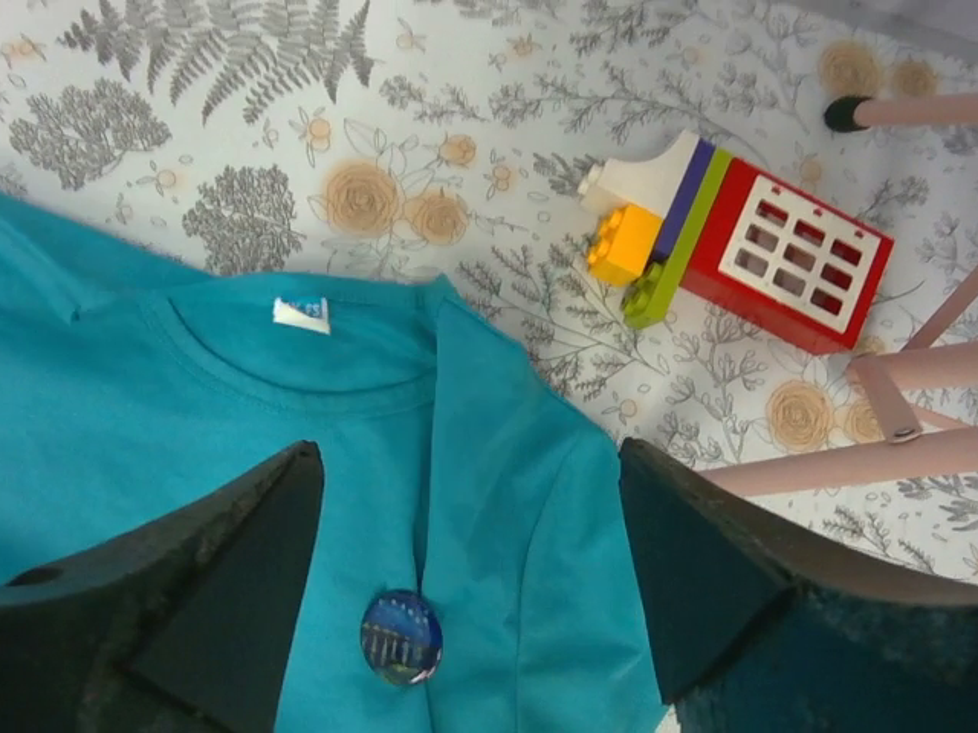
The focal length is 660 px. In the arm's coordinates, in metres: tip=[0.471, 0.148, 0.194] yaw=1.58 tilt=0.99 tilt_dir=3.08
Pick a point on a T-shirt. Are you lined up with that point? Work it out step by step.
T-shirt: at (63, 381)
Where the gripper would land if lowered vertically: (434, 453)
Error right in the image ≈ -0.178 m
Error up in the image ≈ 0.036 m
Image right, in the arm's axes = (cos(yaw), sin(yaw)) = (cos(1.58), sin(1.58)) = (-0.009, 1.000)
Image up, in the arm's axes = (-sin(yaw), cos(yaw)) = (-1.000, -0.009)
Move = error right * image right + error up * image up = -0.178 * (-0.009, 1.000) + 0.036 * (-1.000, -0.009) = (-0.034, -0.178) m
New position = tip + move = (0.471, 0.148) + (-0.034, -0.178) = (0.437, -0.030) m
Distance to move = sqrt((-0.034)^2 + (-0.178)^2) = 0.181 m
Lined up (within 0.02 m)? 0.181 >= 0.02, so no
